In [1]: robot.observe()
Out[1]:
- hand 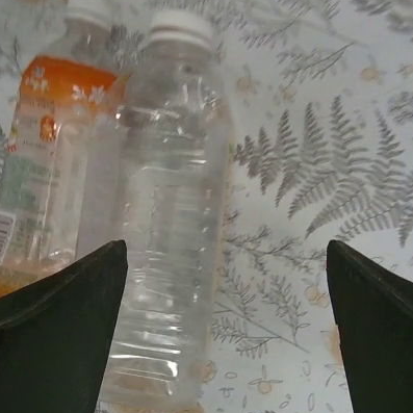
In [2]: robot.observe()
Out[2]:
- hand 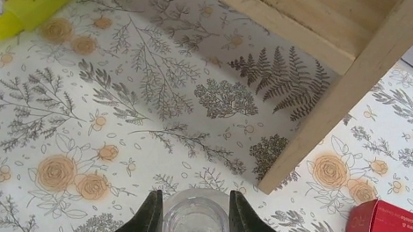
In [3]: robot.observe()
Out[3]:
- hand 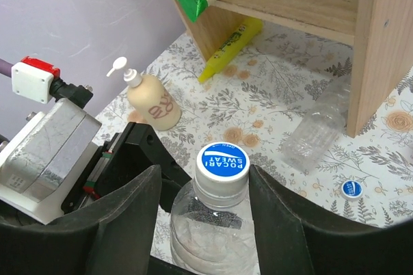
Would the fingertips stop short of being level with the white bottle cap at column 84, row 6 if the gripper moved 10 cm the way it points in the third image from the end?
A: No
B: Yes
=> B
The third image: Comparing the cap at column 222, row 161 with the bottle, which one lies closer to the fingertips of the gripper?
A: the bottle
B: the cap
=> B
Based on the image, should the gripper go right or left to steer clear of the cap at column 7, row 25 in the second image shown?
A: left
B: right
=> B
